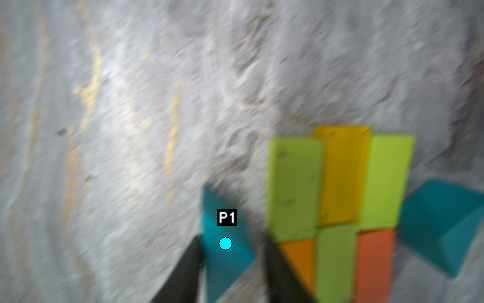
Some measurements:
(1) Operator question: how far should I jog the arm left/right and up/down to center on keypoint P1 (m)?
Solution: 0.005 to the left, then 0.009 up
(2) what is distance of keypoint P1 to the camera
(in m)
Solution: 0.086
